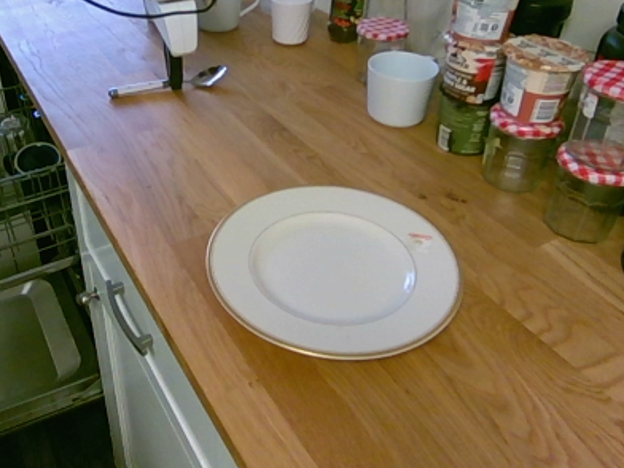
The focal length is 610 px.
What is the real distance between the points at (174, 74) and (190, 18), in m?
0.150
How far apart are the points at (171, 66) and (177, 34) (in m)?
0.121
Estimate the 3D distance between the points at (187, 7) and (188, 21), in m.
0.019
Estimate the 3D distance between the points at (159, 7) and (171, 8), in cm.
1.5
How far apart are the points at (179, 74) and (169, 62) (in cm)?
2.8
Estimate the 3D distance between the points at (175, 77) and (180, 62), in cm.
2.8
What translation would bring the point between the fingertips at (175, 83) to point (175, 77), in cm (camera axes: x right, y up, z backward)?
0.2, 0.8, 2.0
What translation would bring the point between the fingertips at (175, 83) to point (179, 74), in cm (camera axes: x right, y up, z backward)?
0.7, 1.2, 2.3
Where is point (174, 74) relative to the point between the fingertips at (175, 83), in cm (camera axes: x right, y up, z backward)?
0.0, 1.2, 2.5
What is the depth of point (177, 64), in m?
0.962
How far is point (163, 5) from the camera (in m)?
0.833
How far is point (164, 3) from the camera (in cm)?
83.5
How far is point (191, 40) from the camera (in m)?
0.855
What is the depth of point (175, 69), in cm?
96.8
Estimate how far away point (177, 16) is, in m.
0.835
